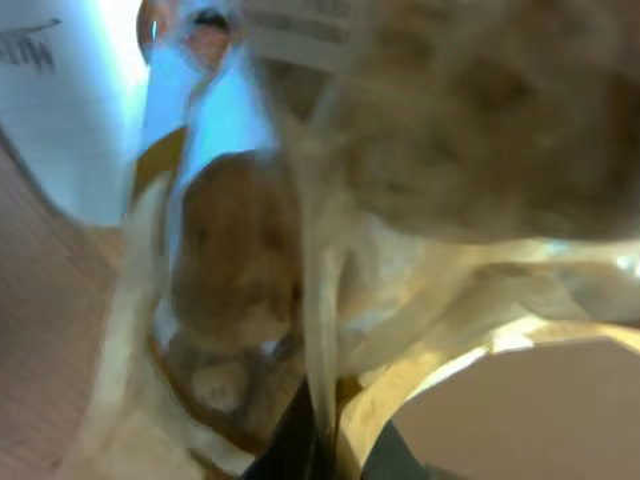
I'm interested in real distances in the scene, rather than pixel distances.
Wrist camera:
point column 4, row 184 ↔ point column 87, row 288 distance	0.056 metres
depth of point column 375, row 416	0.072 metres
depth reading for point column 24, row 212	0.174 metres
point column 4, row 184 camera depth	0.167 metres
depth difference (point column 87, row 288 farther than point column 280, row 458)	0.140 metres
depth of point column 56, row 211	0.185 metres
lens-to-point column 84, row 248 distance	0.196 metres
